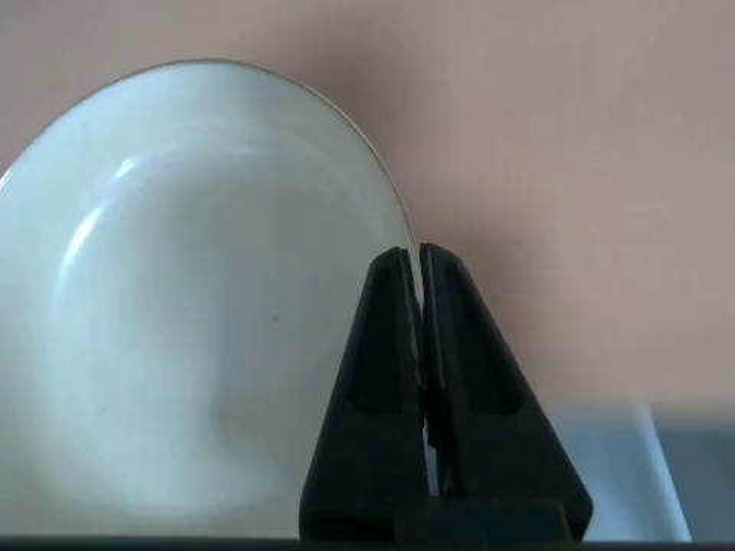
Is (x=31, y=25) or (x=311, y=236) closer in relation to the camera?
(x=311, y=236)

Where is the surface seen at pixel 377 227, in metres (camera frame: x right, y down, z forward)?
(0.003, -0.013, 0.136)

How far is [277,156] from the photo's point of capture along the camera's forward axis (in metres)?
0.148

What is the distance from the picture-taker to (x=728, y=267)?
145 mm

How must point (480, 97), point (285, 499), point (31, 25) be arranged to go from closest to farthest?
point (285, 499), point (480, 97), point (31, 25)

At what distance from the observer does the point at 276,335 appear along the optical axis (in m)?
0.146

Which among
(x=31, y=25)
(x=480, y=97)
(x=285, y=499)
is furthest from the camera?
(x=31, y=25)

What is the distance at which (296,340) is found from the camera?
14.4cm

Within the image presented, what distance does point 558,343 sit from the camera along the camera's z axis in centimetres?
15.2

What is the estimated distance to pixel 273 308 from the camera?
14.7cm

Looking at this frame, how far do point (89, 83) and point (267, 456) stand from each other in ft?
0.690

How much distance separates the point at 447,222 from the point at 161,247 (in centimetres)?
9.3

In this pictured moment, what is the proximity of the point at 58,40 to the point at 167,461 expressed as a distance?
238mm

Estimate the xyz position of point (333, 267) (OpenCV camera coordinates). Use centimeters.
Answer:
(-1.0, -0.3, 14.3)

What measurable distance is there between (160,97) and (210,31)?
0.357 ft

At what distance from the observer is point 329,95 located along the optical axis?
205 millimetres

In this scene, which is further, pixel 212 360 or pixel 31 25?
pixel 31 25

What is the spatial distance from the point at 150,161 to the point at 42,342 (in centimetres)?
6.3

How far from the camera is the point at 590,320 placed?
152 millimetres

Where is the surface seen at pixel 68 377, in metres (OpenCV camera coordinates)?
(-0.089, 0.030, 0.152)

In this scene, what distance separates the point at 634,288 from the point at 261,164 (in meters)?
0.118

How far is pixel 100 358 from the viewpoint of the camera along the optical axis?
15.4 centimetres

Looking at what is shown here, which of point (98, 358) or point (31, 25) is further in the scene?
point (31, 25)
